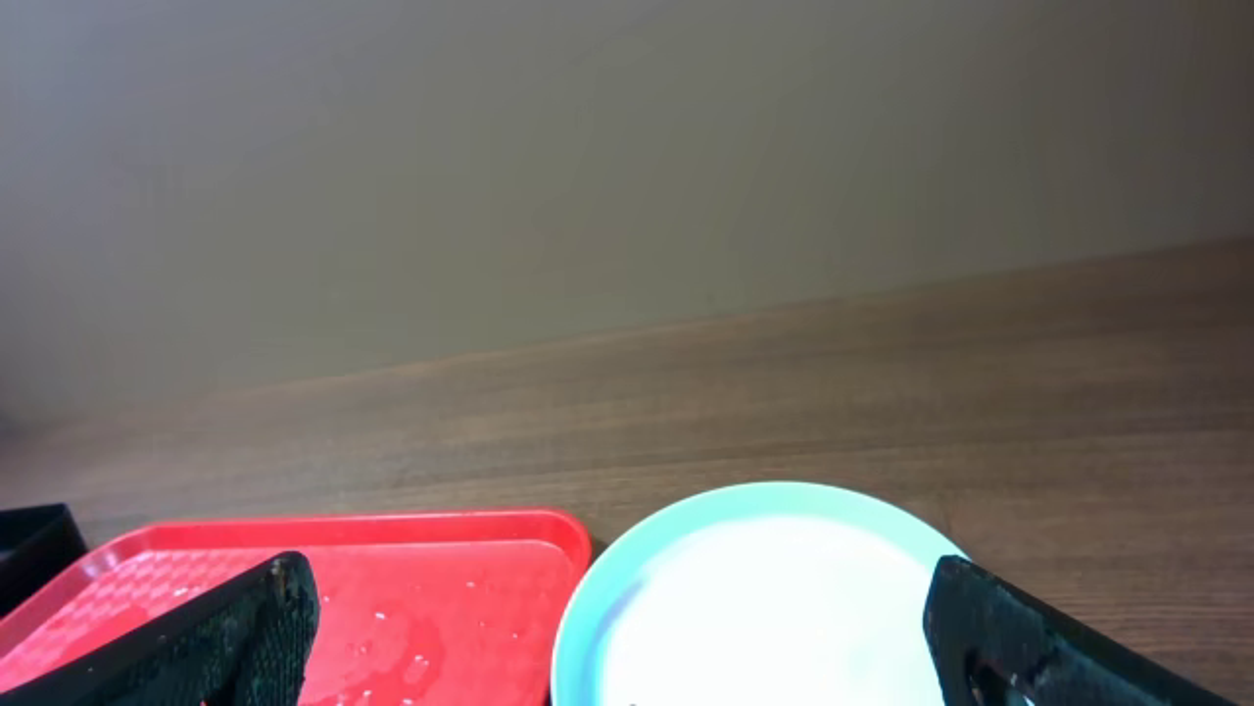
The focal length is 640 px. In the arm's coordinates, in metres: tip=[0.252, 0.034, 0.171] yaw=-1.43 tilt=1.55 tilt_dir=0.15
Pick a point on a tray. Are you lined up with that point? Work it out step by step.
Tray: pixel (445, 587)
Spot straight below the gripper: below the picture
Offset right in the picture: about -0.151 m
Offset up in the picture: about 0.202 m
Picture right, in the arm's axes = (cos(yaw), sin(yaw)) = (cos(-1.43), sin(-1.43)) = (0.140, -0.990)
Picture up, in the arm's axes = (-sin(yaw), cos(yaw)) = (0.990, 0.140)
Move = offset right * picture right + offset up * picture up = -0.151 * (0.140, -0.990) + 0.202 * (0.990, 0.140) = (0.179, 0.178) m
Target = tip + move = (0.252, 0.034) + (0.179, 0.178) = (0.431, 0.212) m
Length of the move = sqrt(0.179^2 + 0.178^2) = 0.252 m
Lined up (within 0.02 m)? 0.252 >= 0.02, so no
